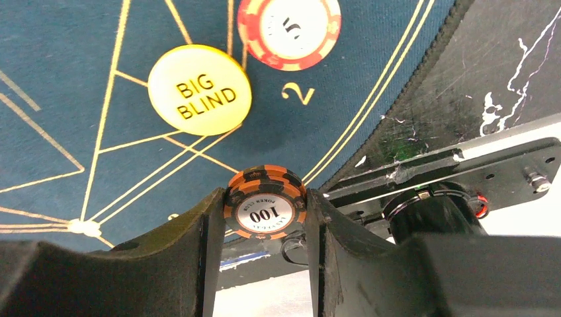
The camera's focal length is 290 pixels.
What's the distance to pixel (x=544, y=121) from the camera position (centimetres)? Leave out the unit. 19
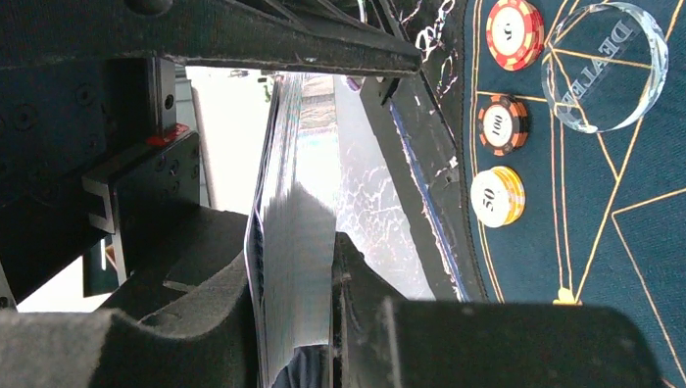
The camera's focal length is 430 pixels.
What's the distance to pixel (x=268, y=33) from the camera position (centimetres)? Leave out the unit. 10
